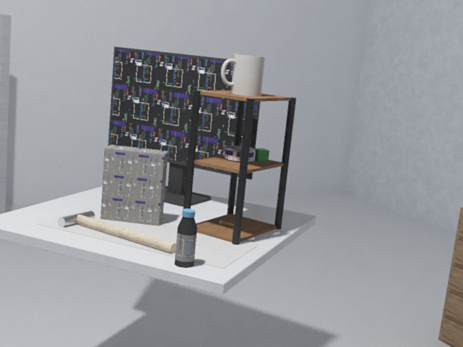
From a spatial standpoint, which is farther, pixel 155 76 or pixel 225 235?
pixel 155 76

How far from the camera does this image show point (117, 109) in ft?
7.28

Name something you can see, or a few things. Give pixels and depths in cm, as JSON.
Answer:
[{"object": "monitor", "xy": [166, 110], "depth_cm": 211.3}, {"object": "box", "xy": [134, 185], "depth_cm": 177.2}]

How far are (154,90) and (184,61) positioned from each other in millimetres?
154

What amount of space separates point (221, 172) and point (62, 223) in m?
0.55

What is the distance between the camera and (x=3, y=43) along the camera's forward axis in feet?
11.49

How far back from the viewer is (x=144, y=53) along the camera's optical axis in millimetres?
2133

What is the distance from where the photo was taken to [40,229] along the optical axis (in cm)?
165.9

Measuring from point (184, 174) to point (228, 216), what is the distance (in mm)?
282

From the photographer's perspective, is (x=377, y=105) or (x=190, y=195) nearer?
(x=190, y=195)

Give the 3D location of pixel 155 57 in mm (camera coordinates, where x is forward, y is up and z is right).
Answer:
(2112, 379, -249)

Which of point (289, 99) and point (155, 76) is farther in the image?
point (155, 76)

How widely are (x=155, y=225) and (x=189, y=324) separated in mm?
1170

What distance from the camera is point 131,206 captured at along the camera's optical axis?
178.4 centimetres

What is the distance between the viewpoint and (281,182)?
185.1 cm

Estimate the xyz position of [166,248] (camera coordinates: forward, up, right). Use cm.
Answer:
(156.4, -18.1, -15.8)

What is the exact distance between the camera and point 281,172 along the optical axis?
6.056 feet

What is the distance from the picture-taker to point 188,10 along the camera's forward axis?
4.81m
